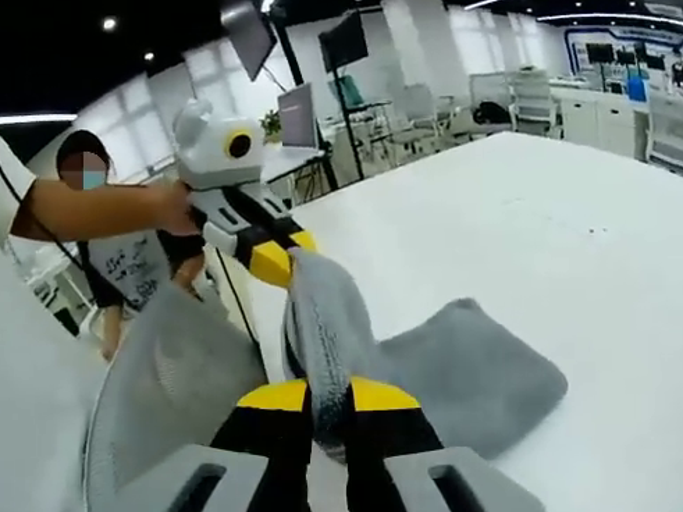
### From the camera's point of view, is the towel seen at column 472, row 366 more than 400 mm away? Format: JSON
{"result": false}

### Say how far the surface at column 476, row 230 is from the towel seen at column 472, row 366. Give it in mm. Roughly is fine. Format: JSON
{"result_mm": 318}

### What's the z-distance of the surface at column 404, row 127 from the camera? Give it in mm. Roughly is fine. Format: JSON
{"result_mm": 3338}

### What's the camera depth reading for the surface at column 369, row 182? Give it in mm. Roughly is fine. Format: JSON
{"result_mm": 954}

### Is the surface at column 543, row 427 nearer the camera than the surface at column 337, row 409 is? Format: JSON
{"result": false}

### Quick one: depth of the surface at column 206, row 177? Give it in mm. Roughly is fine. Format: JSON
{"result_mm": 243}

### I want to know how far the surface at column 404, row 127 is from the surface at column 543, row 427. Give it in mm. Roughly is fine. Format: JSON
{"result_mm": 3634}

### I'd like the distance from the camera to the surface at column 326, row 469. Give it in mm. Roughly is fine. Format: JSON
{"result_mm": 242}

